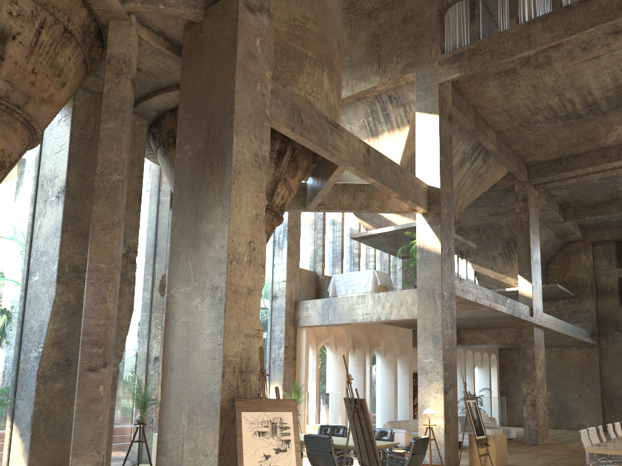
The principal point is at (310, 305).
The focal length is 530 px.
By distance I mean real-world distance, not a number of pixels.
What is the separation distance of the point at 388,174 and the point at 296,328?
5582 mm

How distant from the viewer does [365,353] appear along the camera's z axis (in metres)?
17.0

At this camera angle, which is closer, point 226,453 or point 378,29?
point 226,453

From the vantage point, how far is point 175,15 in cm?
683

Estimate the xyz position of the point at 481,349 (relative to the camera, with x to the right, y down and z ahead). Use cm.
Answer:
(787, 204, 2465)

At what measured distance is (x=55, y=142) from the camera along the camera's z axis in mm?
8683

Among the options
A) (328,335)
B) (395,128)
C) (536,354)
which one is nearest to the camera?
(395,128)

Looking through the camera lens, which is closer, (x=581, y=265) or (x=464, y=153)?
(x=464, y=153)

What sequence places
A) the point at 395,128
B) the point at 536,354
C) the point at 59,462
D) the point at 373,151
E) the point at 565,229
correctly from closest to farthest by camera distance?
the point at 59,462
the point at 373,151
the point at 395,128
the point at 536,354
the point at 565,229

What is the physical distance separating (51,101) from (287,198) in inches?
172

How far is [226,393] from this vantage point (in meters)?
5.83

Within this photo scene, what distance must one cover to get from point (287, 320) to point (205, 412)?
8.78 metres

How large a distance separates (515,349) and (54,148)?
2359cm

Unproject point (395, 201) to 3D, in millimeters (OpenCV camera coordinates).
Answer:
(1939, -2381, 12214)

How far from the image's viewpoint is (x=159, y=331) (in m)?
11.7

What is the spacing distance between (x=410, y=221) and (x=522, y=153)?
5.15m

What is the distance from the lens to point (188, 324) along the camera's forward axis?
627cm

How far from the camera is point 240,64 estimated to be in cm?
641

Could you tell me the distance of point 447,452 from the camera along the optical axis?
11.4 metres

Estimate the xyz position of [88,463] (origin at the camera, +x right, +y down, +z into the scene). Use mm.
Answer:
(-2532, 1806, 6088)

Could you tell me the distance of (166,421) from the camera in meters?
6.30

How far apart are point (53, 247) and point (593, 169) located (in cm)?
1624

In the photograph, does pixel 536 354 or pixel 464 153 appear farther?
pixel 536 354
